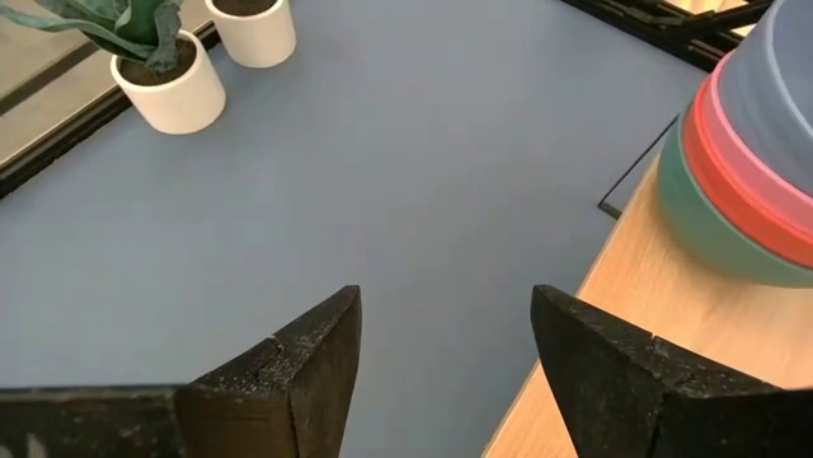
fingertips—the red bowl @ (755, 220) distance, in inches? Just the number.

7.8

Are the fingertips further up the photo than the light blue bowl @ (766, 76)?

no

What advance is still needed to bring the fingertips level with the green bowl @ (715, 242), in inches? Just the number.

4.8

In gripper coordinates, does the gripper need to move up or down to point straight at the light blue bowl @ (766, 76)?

up

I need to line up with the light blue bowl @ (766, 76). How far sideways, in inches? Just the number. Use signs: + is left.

-6.5

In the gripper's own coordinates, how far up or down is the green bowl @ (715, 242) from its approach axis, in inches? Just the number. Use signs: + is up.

-1.2

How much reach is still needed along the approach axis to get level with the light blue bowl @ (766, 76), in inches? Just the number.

4.6

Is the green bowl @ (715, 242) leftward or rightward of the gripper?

right

